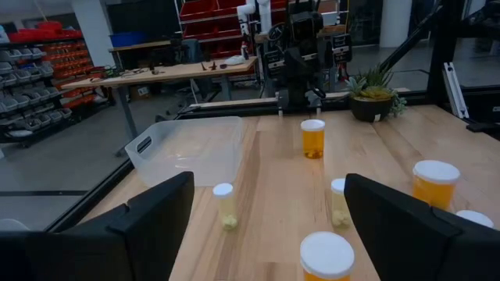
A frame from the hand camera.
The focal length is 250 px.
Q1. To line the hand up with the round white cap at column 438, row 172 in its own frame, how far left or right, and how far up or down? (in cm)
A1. Right by 21.2 cm, down by 7.9 cm.

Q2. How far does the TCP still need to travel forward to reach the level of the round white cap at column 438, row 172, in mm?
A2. 173 mm.

